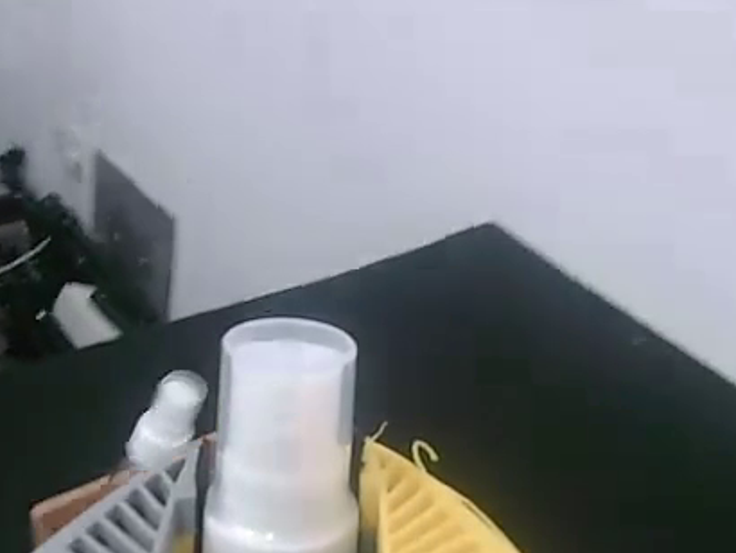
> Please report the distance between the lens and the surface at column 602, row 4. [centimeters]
Roughly 63.6 cm
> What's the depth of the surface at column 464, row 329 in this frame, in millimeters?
Roughly 669 mm
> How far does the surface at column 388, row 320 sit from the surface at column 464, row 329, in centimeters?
Roughly 6.2 cm
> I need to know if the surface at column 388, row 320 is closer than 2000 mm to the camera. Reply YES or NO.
YES
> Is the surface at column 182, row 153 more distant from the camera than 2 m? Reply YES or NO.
NO
